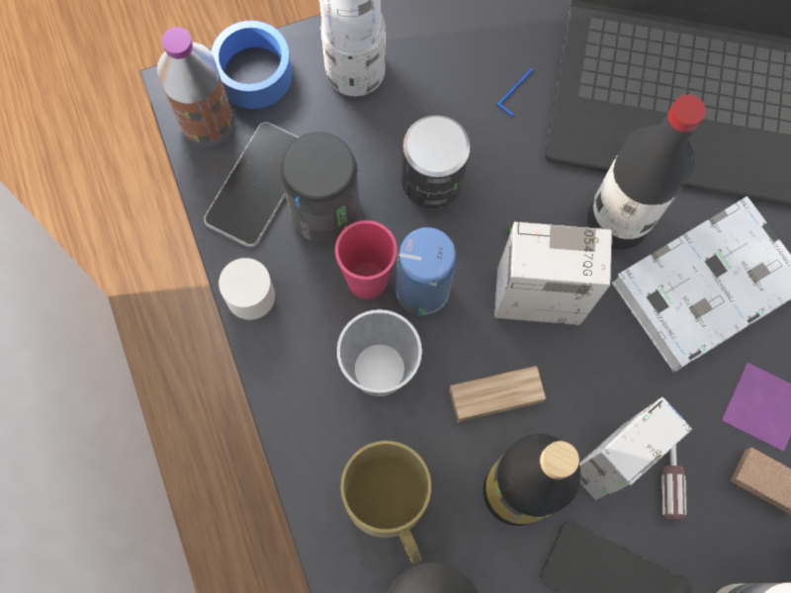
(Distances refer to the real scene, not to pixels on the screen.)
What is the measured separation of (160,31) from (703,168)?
1.332 meters

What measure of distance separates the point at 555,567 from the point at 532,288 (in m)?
0.309

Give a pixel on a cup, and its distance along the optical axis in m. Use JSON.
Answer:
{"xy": [379, 352], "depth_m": 1.214}

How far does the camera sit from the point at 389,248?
1164mm

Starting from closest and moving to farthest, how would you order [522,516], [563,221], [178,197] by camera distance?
[522,516]
[563,221]
[178,197]

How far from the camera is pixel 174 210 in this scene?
2.099 m

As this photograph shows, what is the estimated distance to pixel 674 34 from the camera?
4.326 feet

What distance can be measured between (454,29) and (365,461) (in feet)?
1.823

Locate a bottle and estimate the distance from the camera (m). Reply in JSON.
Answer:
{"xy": [647, 175], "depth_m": 1.063}

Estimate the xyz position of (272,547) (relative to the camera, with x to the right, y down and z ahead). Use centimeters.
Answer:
(-22.5, 45.8, 192.6)

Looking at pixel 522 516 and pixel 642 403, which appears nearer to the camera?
pixel 522 516

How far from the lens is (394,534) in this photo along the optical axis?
1.105 m

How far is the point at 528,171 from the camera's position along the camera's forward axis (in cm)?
128.1

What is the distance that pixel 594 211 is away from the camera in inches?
48.12

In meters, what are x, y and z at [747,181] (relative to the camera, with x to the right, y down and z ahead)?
(0.423, -0.139, 1.268)

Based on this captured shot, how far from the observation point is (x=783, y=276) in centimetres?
121.3

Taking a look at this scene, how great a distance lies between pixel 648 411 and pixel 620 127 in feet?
1.345

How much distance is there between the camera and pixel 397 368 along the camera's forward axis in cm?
120.9

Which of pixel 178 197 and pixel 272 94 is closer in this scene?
pixel 272 94
